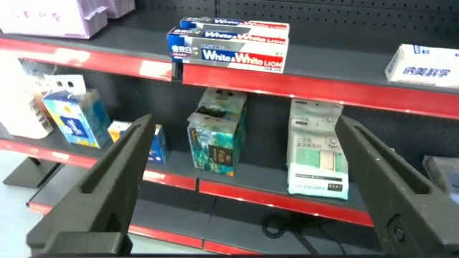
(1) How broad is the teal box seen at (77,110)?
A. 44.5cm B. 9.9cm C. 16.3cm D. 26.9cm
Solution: C
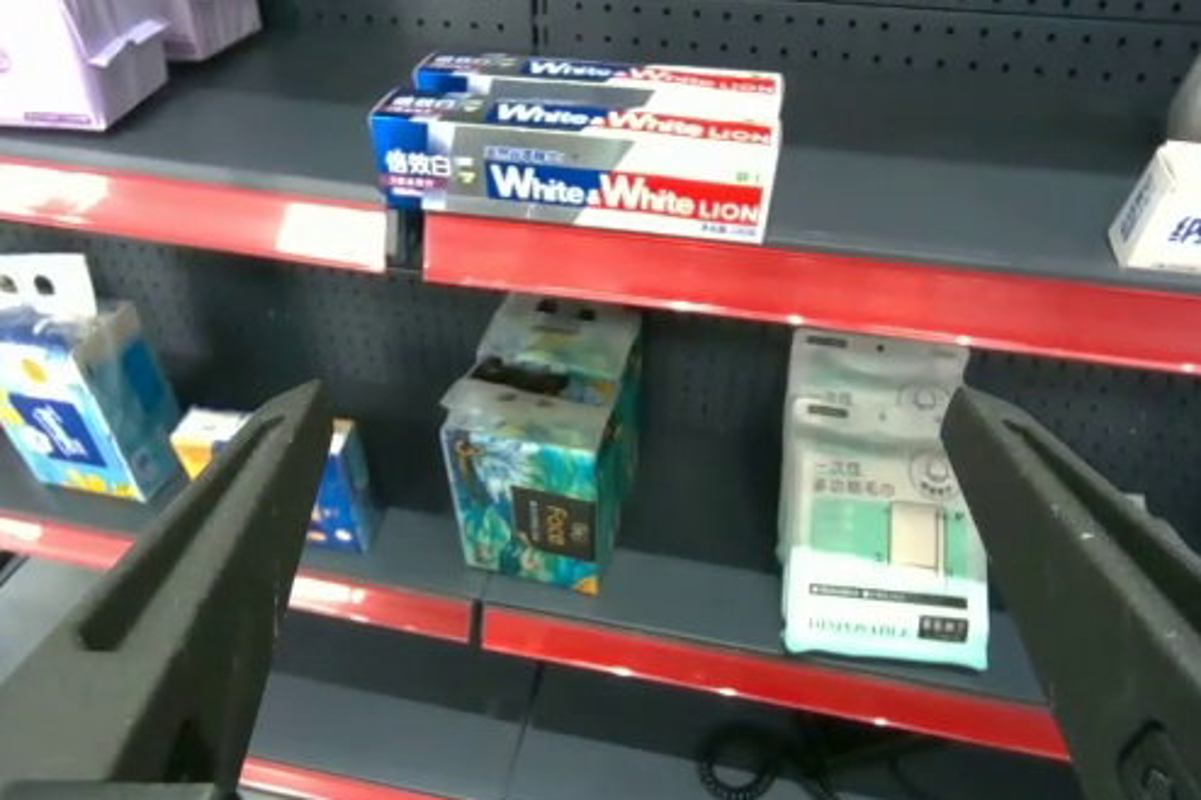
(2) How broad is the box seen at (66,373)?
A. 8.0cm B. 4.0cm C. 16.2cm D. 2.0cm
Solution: C
